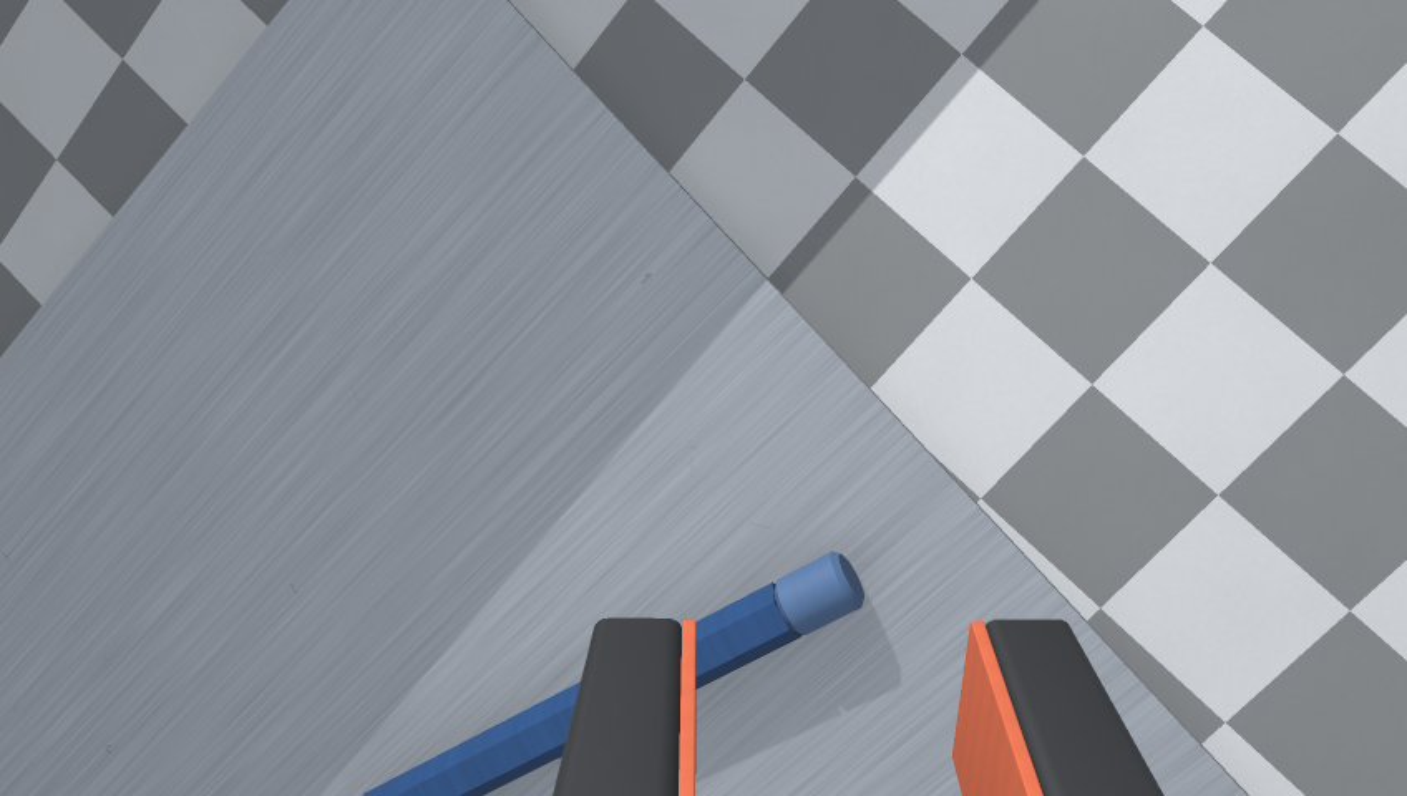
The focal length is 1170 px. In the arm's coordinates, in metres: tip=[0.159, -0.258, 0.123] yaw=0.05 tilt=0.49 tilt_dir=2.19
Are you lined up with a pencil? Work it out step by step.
Pencil: at (717, 657)
Going straight down, the gripper lands at: (939, 490)
Offset right in the picture ≈ -0.035 m
Offset up in the picture ≈ -0.028 m
Picture right, in the arm's axes = (cos(yaw), sin(yaw)) = (cos(0.05), sin(0.05)) = (0.999, 0.050)
Picture up, in the arm's axes = (-sin(yaw), cos(yaw)) = (-0.050, 0.999)
Move = offset right * picture right + offset up * picture up = -0.035 * (0.999, 0.050) + (-0.028) * (-0.050, 0.999) = (-0.034, -0.030) m
Goal = tip + move = (0.159, -0.258) + (-0.034, -0.030) = (0.125, -0.288) m
Distance to move = sqrt((-0.034)^2 + (-0.030)^2) = 0.045 m
Lined up (within 0.02 m)? 0.045 >= 0.02, so no
